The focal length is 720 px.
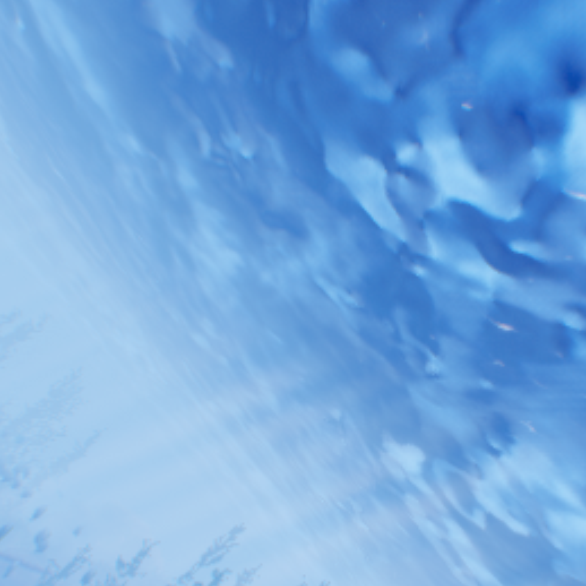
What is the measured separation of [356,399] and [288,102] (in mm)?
9675

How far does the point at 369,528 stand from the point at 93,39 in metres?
20.8

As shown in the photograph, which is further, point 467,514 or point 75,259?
point 75,259

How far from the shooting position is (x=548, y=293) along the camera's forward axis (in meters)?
10.6

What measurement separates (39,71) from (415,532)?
1953 centimetres

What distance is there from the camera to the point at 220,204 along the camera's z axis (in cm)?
1965

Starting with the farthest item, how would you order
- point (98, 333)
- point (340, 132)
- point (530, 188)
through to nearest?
point (98, 333)
point (340, 132)
point (530, 188)

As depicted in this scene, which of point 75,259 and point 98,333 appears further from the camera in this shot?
point 98,333

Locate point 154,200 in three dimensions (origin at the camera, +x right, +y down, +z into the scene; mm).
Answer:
(-4182, -2640, 24199)

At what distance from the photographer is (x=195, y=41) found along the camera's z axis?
49.7ft

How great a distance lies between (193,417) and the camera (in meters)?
51.2

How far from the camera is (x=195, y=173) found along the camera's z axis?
19672 millimetres

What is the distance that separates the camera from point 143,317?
40.2 metres

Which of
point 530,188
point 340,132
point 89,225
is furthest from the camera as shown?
point 89,225

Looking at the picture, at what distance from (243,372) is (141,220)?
23.3 feet

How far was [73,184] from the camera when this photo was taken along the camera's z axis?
3228cm

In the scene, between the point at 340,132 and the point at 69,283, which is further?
the point at 69,283

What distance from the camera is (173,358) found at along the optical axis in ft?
136

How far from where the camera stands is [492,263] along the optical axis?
37.3ft

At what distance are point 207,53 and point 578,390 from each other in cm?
937

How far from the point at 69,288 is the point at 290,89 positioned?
4782 cm

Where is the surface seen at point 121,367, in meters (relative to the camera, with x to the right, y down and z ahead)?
(-15.26, 7.31, 67.32)

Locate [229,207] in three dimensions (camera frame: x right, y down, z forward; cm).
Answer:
(-149, -197, 1922)
